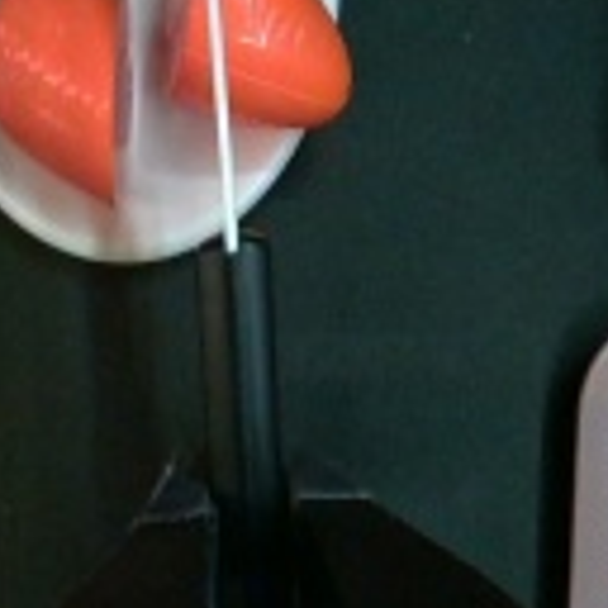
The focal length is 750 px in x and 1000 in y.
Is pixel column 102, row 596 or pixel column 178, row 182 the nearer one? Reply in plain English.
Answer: Going with pixel column 102, row 596.
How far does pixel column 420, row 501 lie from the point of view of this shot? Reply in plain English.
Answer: Looks like 19.8 cm.
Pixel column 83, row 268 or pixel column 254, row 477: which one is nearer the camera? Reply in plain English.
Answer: The nearer one is pixel column 254, row 477.
